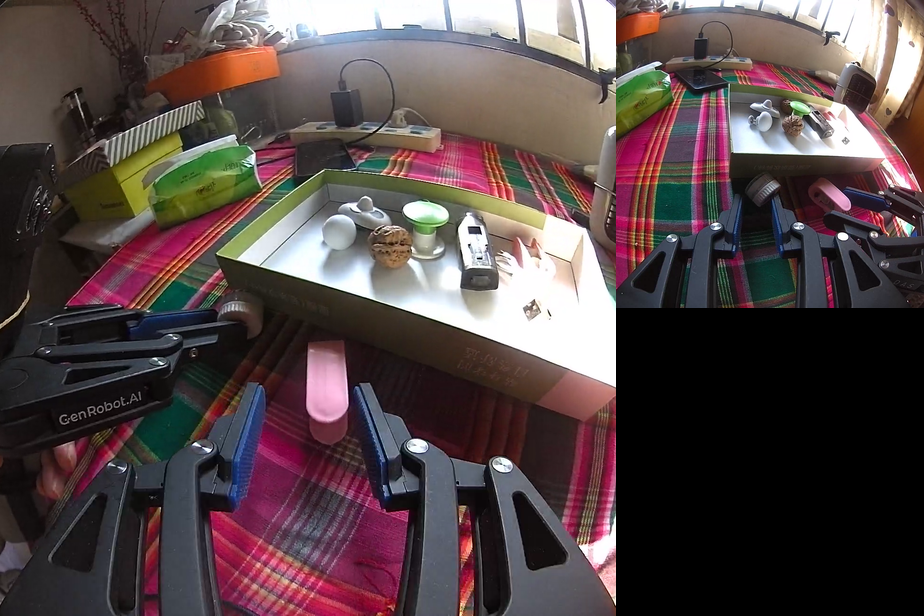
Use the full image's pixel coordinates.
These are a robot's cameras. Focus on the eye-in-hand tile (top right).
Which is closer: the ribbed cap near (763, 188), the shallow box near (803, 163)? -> Between the ribbed cap near (763, 188) and the shallow box near (803, 163), the one more in the foreground is the ribbed cap.
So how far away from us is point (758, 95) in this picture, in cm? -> In this image, the depth of point (758, 95) is roughly 22.7 centimeters.
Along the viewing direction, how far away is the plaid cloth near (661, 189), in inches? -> From where the picture was taken, the plaid cloth near (661, 189) is about 4.2 inches away.
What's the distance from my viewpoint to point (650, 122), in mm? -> In this image, the depth of point (650, 122) is roughly 156 millimeters.
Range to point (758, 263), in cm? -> The z-distance from the camera to point (758, 263) is 9.3 centimeters.
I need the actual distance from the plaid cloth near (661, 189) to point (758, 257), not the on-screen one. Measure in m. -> Measured point to point, the plaid cloth near (661, 189) and point (758, 257) are 0.108 meters apart.
